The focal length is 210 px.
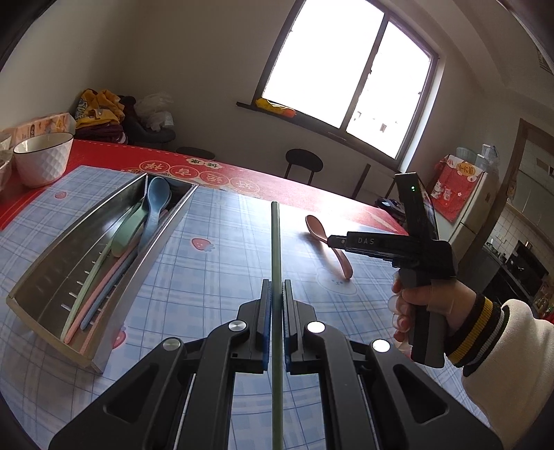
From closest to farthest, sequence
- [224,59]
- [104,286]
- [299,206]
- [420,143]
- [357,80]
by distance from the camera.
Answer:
[104,286] < [299,206] < [224,59] < [357,80] < [420,143]

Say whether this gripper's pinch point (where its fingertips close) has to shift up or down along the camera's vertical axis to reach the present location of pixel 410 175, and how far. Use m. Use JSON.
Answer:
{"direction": "up", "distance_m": 0.096}

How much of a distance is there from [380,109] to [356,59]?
46.9 cm

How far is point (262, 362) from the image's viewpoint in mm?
66

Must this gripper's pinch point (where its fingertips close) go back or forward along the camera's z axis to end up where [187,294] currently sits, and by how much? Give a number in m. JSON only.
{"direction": "forward", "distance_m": 0.055}

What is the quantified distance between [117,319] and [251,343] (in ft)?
0.370

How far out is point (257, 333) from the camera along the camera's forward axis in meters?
0.077

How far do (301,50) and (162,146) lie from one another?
1105 millimetres

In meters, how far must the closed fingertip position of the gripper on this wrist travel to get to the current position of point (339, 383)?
0.084

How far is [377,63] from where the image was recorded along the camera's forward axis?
1151 millimetres

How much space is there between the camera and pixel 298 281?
259 mm

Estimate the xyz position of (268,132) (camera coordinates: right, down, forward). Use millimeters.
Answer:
(-40, -598, 1213)

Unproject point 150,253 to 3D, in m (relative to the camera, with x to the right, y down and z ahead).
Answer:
(-0.114, 0.021, 0.170)

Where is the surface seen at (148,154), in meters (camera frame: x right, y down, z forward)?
(-0.332, -0.200, 0.463)

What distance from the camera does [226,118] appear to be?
3.628 feet

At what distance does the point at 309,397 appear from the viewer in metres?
0.133

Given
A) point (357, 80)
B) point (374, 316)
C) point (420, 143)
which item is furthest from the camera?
point (420, 143)

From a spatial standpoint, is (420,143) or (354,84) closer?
(354,84)

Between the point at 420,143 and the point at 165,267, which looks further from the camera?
the point at 420,143

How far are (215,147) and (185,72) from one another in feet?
1.714

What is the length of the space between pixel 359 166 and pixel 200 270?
153.8 centimetres

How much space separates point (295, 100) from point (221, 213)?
1.271 metres

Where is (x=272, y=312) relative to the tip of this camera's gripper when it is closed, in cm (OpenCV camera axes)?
(-0.1, 1.1, -1.8)

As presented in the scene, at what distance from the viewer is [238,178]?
510 millimetres

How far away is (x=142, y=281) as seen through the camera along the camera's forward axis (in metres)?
0.167

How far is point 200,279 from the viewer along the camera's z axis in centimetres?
20.8

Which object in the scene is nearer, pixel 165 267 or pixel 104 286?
pixel 104 286
